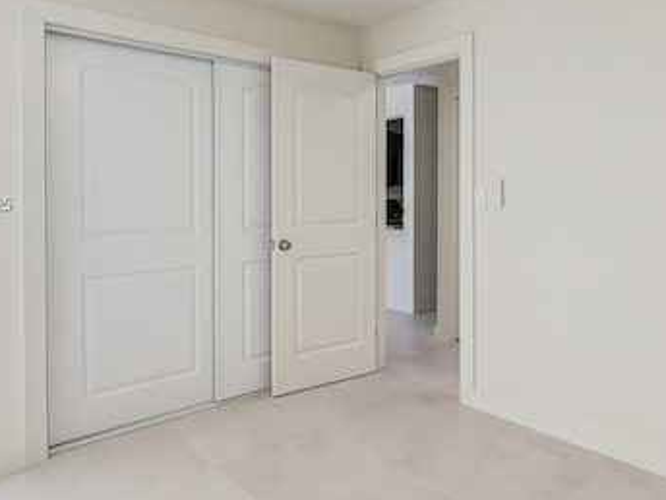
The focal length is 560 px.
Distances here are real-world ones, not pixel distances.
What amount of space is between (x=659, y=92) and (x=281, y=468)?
7.50ft

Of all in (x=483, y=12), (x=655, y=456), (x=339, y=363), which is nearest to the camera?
(x=655, y=456)

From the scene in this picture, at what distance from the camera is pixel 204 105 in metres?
3.15

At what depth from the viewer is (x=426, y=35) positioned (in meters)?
3.25

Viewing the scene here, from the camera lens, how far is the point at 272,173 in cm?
333

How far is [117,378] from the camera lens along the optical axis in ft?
9.84

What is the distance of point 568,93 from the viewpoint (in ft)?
8.41

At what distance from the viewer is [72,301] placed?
2848mm

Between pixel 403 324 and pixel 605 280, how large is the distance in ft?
9.42

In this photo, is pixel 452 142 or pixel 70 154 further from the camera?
pixel 452 142

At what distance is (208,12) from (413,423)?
2460 millimetres

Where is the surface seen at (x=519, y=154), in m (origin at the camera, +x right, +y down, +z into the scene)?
(0.97, -0.50, 2.80)

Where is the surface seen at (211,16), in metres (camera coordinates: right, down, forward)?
(-0.66, -1.29, 3.09)

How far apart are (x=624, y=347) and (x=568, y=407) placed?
44 cm

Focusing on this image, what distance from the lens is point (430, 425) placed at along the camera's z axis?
2.95 metres

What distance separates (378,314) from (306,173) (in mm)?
1098

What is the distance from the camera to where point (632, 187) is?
236 cm

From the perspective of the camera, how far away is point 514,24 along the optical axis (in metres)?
2.76

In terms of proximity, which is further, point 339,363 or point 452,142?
point 452,142

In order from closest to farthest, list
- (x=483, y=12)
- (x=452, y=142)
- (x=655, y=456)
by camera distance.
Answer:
(x=655, y=456), (x=483, y=12), (x=452, y=142)

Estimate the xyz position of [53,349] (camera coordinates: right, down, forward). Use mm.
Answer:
(-1290, 452, 2808)

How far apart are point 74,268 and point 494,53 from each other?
7.78 ft

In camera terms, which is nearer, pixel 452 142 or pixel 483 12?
pixel 483 12
